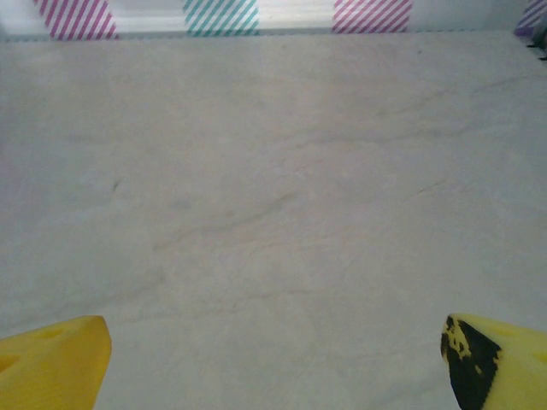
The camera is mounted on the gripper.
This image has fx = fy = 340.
whats closer to the camera the spot at pixel (282,371) or the spot at pixel (421,95)
A. the spot at pixel (282,371)
B. the spot at pixel (421,95)
A
whats closer to the camera the spot at pixel (378,266) or the spot at pixel (406,61)
A. the spot at pixel (406,61)
B. the spot at pixel (378,266)
B
whats closer to the camera the spot at pixel (484,219) or the spot at pixel (109,56)
A. the spot at pixel (484,219)
B. the spot at pixel (109,56)
A
How far away does the spot at pixel (526,235) sit from the point where this was shot?
A. 79 millimeters
B. 50 millimeters
C. 124 millimeters
D. 194 millimeters
D
The spot at pixel (484,219) to the spot at pixel (406,61), how far?
A. 431 millimeters
B. 200 millimeters
B
